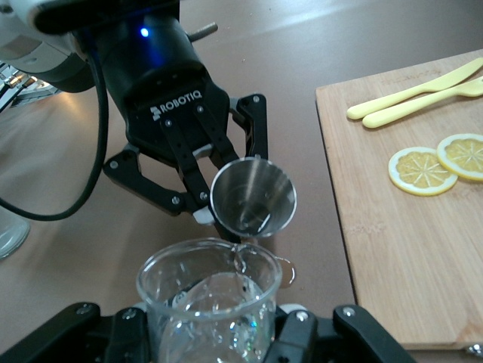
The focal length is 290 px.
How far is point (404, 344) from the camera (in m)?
0.197
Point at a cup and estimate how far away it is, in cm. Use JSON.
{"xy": [207, 303], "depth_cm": 13.3}
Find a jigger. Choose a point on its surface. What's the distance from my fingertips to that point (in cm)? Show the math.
Where the fingertips would meet: at (224, 289), depth: about 16.4 cm
Jigger: at (252, 199), depth: about 18.8 cm
Forward = object depth - fingertip depth = 18.8 - 16.4 = 2.4 cm
Right of the fingertips: about 1.7 cm
Down from the fingertips: about -4.9 cm
Straight-line distance = sqrt(forward^2 + right^2 + down^2) = sqrt(2.4^2 + 1.7^2 + (-4.9)^2) = 5.7 cm
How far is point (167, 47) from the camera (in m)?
0.191
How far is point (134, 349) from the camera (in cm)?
8.8
